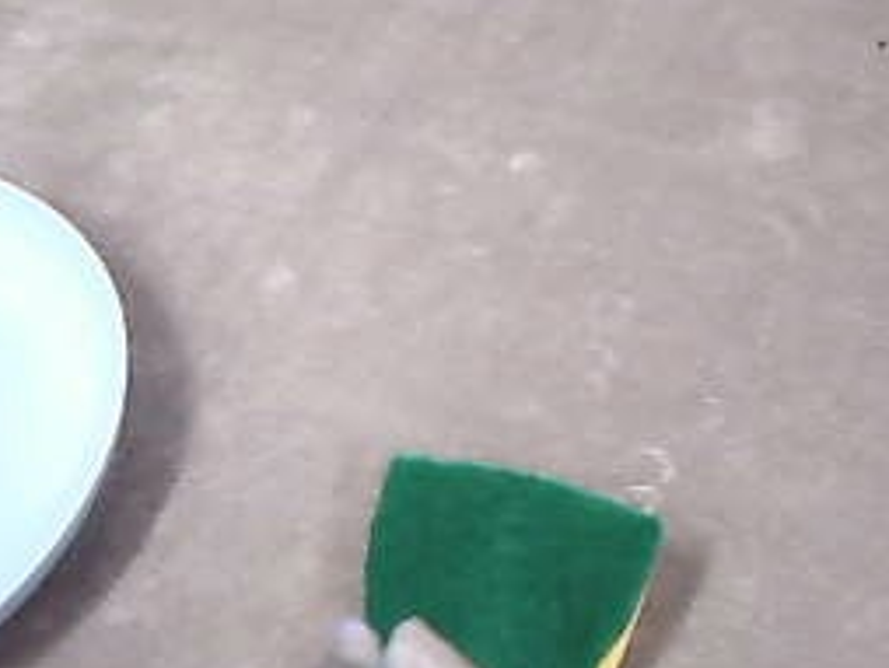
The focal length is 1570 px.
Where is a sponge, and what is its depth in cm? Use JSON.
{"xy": [512, 575], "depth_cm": 35.1}
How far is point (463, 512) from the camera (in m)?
0.361
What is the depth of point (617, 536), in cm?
35.4
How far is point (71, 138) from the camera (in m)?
0.515
